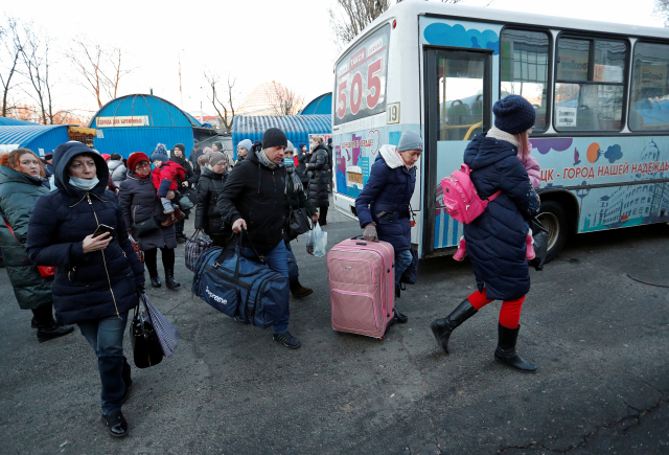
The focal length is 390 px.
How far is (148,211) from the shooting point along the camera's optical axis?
4.87 metres

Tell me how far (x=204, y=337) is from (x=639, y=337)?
395 centimetres

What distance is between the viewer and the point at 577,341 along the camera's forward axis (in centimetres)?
340

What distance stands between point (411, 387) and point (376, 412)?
1.27ft

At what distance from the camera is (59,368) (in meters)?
3.30

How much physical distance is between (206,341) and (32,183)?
2081mm

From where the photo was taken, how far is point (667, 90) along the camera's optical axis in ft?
18.5

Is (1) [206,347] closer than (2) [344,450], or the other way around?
(2) [344,450]

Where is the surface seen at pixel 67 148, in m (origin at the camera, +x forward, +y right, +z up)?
(2.32, -1.59, 0.47)

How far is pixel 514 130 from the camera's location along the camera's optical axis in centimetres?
260

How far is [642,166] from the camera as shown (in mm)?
5555

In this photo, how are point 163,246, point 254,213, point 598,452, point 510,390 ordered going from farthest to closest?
point 163,246, point 254,213, point 510,390, point 598,452

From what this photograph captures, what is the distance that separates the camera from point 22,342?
12.5 feet

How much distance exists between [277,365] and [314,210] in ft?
6.00

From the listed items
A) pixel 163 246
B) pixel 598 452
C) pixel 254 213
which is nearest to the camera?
pixel 598 452

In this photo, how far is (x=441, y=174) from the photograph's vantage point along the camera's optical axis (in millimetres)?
4535

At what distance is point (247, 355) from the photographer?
11.1ft

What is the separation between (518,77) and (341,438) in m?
4.51

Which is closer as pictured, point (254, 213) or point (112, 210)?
point (112, 210)

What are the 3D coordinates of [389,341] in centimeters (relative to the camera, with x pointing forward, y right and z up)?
(352, 50, -103)

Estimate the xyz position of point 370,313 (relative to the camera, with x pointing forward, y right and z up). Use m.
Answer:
(3.36, 0.31, -0.74)

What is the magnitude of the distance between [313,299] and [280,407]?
6.42 feet
